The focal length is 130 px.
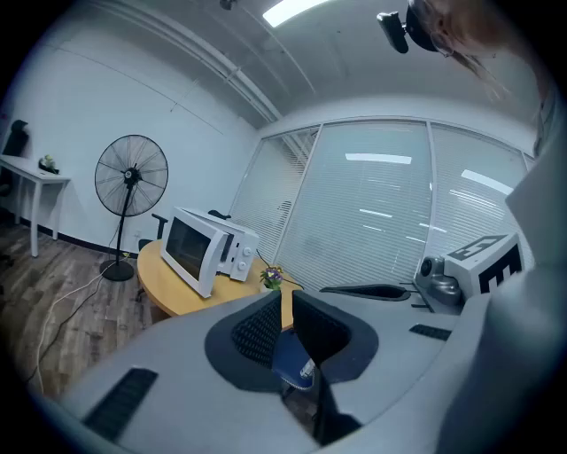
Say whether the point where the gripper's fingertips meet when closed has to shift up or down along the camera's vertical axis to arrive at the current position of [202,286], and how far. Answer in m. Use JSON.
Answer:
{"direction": "down", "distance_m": 0.149}

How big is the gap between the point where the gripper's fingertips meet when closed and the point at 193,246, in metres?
0.466

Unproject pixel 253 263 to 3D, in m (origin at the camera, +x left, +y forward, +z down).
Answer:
(0.241, 1.029, 0.301)

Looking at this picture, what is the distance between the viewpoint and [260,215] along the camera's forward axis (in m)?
1.551

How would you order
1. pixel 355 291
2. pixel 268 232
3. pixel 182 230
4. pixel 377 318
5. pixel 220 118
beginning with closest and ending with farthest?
pixel 377 318 < pixel 355 291 < pixel 182 230 < pixel 268 232 < pixel 220 118

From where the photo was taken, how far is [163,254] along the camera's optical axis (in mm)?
469

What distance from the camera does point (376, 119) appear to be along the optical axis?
921mm

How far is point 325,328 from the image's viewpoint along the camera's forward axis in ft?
0.212

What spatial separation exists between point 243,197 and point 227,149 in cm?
84.1

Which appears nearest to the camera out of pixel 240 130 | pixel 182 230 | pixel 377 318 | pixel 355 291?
pixel 377 318

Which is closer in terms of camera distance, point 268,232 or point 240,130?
point 268,232

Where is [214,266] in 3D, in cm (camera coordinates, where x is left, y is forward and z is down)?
(22.7, 40.1, 13.3)

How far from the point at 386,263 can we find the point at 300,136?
5.472 ft

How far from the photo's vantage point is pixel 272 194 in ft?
4.994

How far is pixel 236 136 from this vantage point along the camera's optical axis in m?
1.888

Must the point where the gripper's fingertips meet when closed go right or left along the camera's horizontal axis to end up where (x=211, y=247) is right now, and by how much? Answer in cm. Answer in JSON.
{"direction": "left", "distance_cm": 24.0}

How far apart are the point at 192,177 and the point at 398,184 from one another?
226.7 centimetres

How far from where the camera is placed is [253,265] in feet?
3.216

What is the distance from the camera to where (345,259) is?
886mm

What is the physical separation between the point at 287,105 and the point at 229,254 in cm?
259.4

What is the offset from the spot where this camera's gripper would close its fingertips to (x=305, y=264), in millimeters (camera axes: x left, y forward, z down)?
(-163, 941, 260)

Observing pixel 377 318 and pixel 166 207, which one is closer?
pixel 377 318

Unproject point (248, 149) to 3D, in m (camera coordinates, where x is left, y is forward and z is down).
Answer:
(0.622, 2.113, -1.343)

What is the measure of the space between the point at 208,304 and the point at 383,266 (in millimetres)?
969

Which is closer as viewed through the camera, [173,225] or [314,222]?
[173,225]

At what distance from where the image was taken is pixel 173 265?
1.467 feet

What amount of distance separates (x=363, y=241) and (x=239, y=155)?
2169 millimetres
